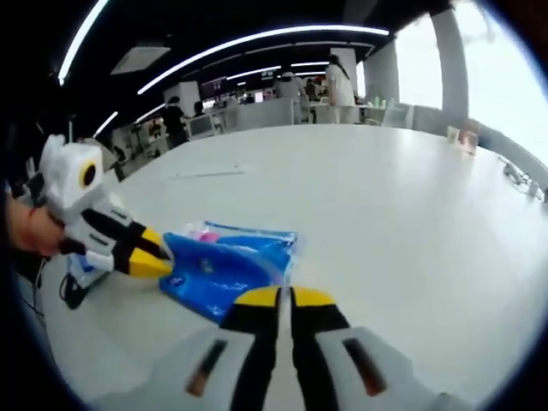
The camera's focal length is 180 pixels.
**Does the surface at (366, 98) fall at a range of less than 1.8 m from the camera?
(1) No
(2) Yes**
1

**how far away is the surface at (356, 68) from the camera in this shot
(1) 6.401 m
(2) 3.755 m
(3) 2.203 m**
2

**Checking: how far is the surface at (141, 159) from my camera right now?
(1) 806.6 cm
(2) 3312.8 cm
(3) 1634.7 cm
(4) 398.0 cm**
4

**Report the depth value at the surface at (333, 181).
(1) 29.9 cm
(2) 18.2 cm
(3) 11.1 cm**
1

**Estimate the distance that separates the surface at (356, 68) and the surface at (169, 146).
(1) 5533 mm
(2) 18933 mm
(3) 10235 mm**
1

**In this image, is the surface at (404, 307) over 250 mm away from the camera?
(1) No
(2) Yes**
1

